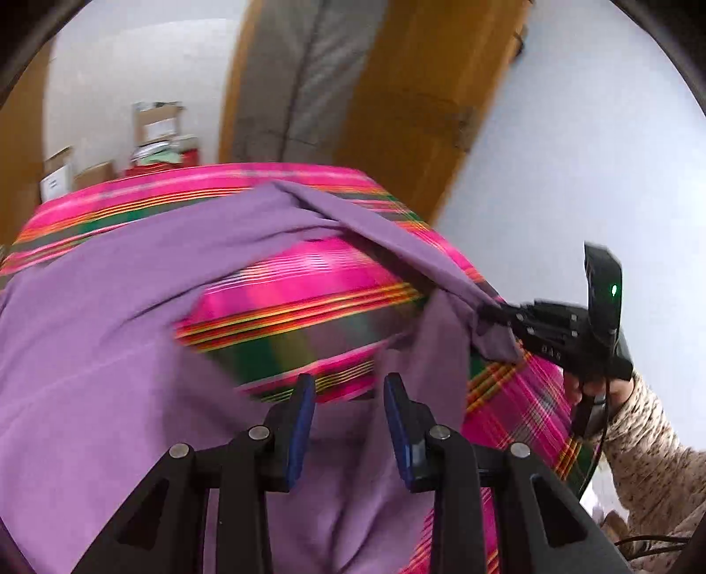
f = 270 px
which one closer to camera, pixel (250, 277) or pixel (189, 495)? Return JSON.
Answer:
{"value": "pixel (189, 495)"}
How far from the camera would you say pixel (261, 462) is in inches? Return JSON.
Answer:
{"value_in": 2.6}
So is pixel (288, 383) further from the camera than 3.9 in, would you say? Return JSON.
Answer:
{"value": true}
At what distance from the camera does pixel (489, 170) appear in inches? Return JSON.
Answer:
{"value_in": 40.5}
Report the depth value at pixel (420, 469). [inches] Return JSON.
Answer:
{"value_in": 2.6}
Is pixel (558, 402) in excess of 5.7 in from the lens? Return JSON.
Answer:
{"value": true}
